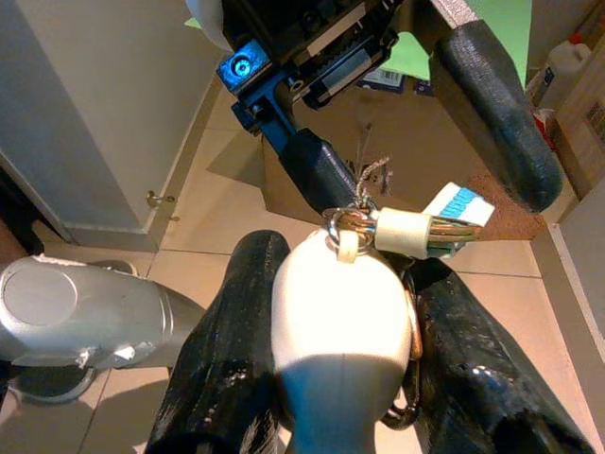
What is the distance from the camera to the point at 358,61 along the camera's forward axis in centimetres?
14.7

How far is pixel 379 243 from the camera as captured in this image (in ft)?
0.23

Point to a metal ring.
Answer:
[345,226]

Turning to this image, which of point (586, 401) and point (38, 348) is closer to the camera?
point (38, 348)

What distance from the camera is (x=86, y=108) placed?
0.76 meters

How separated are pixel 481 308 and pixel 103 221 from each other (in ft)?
3.53

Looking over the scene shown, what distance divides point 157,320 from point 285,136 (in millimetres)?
287

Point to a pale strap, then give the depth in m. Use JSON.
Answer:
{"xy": [402, 233], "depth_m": 0.069}

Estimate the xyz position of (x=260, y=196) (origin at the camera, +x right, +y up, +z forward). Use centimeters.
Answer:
(-12.7, 8.0, 118.4)

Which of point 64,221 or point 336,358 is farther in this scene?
point 64,221

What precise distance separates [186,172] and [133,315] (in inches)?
37.57

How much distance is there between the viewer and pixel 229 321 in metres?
0.06

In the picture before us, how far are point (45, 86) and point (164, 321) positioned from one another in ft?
1.91

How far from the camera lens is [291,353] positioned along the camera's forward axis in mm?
63

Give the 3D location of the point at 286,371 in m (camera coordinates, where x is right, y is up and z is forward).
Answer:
(-0.002, -0.025, 0.063)

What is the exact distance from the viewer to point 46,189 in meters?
0.91

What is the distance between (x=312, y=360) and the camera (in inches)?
2.40

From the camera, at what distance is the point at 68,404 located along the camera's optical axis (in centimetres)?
85.8

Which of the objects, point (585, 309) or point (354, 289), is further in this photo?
point (585, 309)
